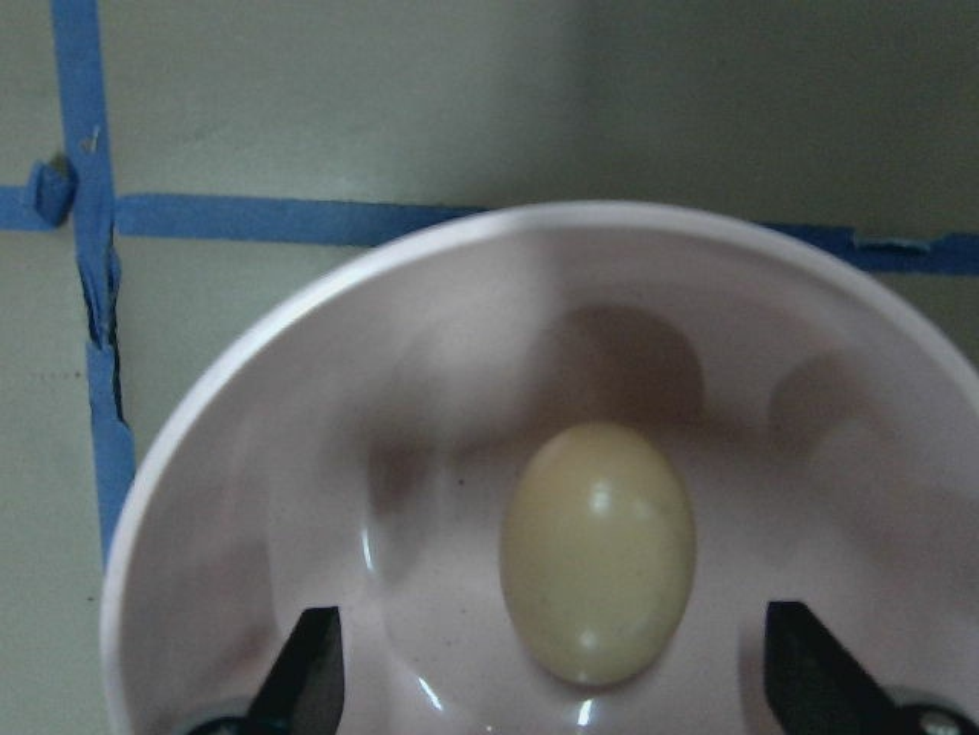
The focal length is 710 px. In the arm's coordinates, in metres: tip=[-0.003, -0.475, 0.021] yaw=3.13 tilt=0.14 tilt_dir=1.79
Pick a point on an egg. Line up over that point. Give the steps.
Egg: at (597, 552)
Spot straight below the gripper: (548, 624)
Gap right in the image ≈ 0.009 m
Gap up in the image ≈ 0.024 m
Image right, in the arm's axes = (cos(yaw), sin(yaw)) = (cos(3.13), sin(3.13)) = (-1.000, 0.012)
Image up, in the arm's axes = (-sin(yaw), cos(yaw)) = (-0.012, -1.000)
Move = gap right × image right + gap up × image up = 0.009 × (-1.000, 0.012) + 0.024 × (-0.012, -1.000) = (-0.009, -0.024) m
Goal = tip + move = (-0.003, -0.475) + (-0.009, -0.024) = (-0.012, -0.499) m
Length of the move = √((-0.009)² + (-0.024)²) = 0.026 m
Lined up before moving (within 0.02 m)? 0.026 ≥ 0.02, so no
